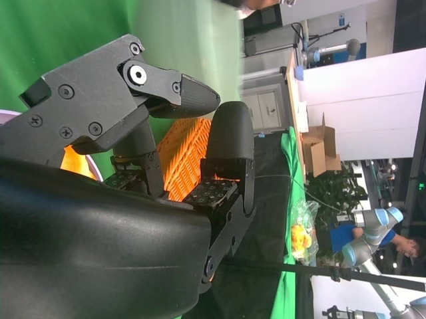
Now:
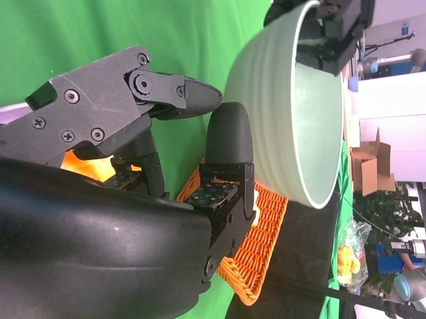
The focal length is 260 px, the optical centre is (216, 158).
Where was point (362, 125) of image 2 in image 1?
[309, 112]
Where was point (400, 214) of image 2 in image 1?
[348, 190]
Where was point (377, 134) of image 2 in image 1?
[323, 119]
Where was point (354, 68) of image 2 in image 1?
[299, 58]
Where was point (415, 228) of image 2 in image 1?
[360, 202]
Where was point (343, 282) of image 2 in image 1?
[297, 256]
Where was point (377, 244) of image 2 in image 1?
[326, 219]
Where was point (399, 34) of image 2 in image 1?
[337, 25]
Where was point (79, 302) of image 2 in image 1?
on the gripper
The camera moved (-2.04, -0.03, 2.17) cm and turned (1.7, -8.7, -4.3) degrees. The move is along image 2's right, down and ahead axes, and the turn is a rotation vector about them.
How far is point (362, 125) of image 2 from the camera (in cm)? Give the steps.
Match in image 1: (309, 112)
Lens distortion: small
Without the rotation = (309, 112) rotated by (-1.7, 8.7, 4.3) degrees = (359, 126)
Shift in x = 359 − 362 = -3 px, too small to triangulate
Estimated depth ≈ 257.0 cm
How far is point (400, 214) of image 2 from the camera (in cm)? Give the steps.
Match in image 1: (348, 190)
Lens distortion: small
Without the rotation = (348, 190) rotated by (-1.7, 8.7, 4.3) degrees = (400, 214)
Shift in x = 400 − 400 = 0 px, too small to triangulate
Estimated depth ≈ 435.3 cm
